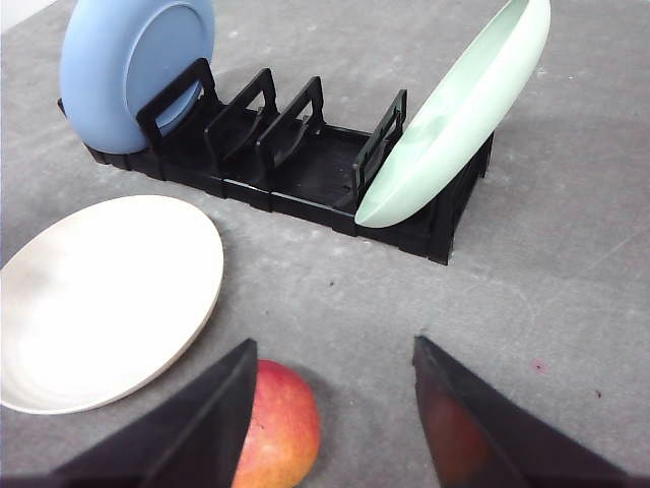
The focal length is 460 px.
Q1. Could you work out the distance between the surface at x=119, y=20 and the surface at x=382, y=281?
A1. Approx. 28.7 cm

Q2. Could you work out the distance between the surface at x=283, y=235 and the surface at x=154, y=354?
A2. Approx. 14.1 cm

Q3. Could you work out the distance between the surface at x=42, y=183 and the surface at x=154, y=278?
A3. Approx. 21.5 cm

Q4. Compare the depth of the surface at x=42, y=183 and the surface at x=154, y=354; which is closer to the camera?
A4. The surface at x=154, y=354

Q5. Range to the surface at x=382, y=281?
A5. Approx. 36.2 cm

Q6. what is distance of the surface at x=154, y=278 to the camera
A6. Approx. 39.5 cm

